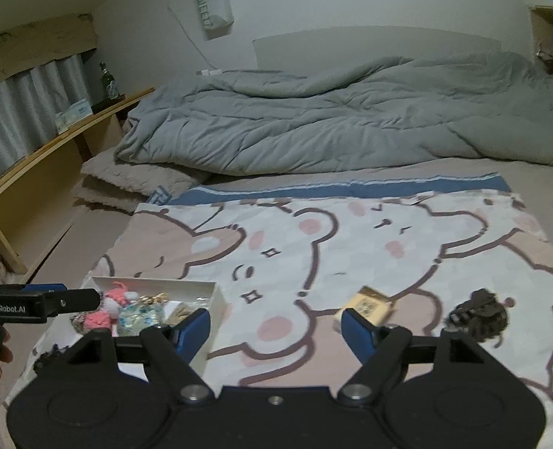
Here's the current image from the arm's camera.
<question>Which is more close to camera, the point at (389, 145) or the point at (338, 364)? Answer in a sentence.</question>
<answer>The point at (338, 364) is closer.</answer>
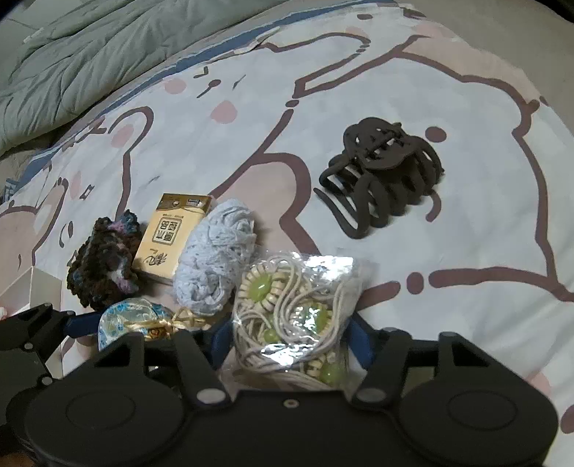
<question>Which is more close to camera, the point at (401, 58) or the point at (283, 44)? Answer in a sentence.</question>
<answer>The point at (401, 58) is closer.</answer>
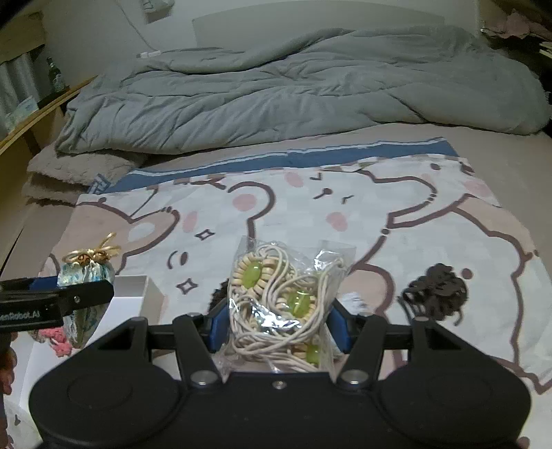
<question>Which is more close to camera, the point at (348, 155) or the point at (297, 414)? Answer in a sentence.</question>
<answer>The point at (297, 414) is closer.</answer>
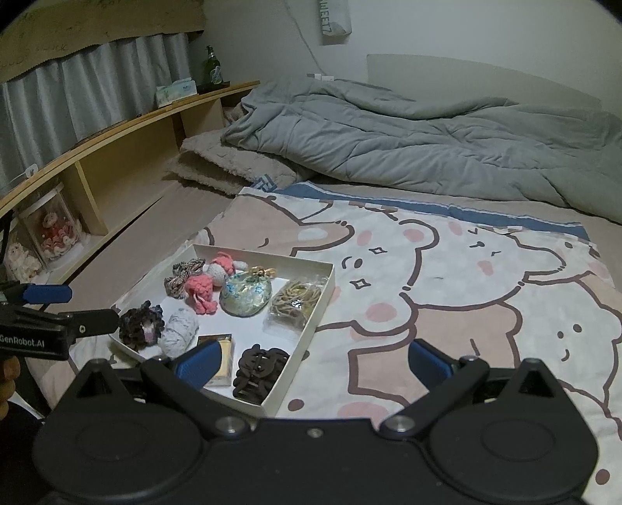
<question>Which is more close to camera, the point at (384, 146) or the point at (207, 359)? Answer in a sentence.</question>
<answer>The point at (207, 359) is closer.</answer>
